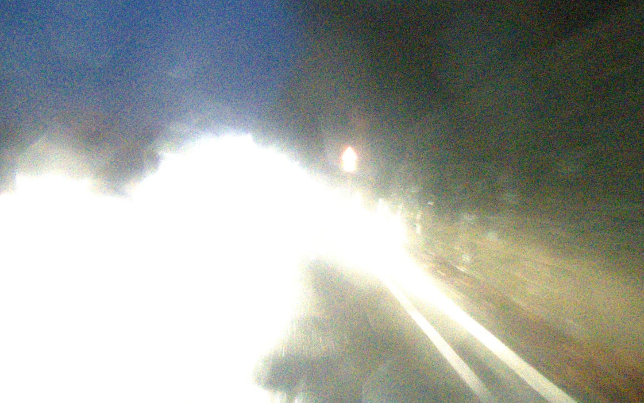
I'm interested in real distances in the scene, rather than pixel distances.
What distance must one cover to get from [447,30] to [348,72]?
22415 millimetres

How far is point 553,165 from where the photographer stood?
790cm

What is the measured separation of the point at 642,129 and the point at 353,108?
128 feet

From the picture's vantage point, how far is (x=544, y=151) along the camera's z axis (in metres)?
8.22

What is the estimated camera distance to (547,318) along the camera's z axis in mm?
7479

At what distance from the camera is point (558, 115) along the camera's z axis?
7903 millimetres

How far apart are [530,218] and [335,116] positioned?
36433mm

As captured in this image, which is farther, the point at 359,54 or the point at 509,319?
the point at 359,54

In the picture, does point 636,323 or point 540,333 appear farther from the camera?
point 540,333

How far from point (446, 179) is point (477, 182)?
229 cm

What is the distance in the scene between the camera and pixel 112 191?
10781 millimetres

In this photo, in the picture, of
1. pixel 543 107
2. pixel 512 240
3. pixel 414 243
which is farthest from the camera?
pixel 414 243

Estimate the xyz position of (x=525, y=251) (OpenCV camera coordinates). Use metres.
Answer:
(2.40, 0.56, 8.46)

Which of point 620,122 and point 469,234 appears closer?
point 620,122

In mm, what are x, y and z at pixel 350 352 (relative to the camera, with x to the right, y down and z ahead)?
(262, 1316, 6598)

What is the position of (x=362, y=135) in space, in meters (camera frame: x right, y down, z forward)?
(2.54, -3.95, 44.55)

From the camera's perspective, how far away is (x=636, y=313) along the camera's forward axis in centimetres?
561

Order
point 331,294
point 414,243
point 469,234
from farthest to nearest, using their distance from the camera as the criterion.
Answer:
point 414,243, point 469,234, point 331,294

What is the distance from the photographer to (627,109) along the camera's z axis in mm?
6212

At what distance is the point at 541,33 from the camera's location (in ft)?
47.6

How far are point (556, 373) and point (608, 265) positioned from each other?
4.35 ft

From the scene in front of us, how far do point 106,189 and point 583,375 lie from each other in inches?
304

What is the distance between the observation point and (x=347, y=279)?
1124cm
